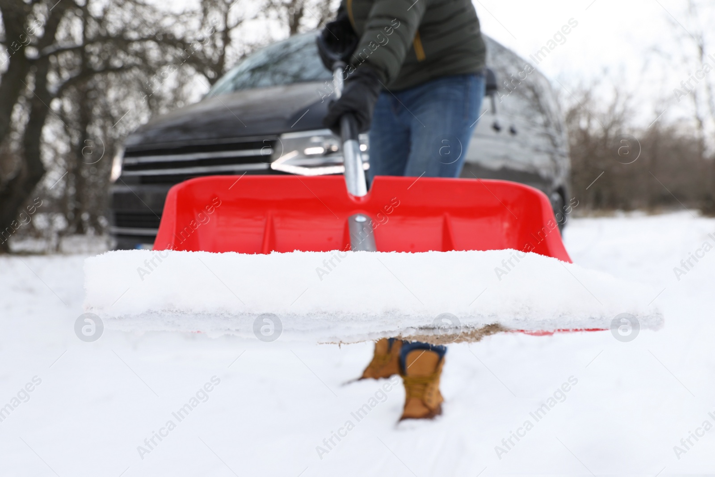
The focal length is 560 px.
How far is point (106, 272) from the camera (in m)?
0.915
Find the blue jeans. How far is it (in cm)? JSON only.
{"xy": [424, 137], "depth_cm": 153.0}
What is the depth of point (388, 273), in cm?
94.0
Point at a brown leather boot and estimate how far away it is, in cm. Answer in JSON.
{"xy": [422, 385], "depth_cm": 137.5}
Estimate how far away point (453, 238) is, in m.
1.362
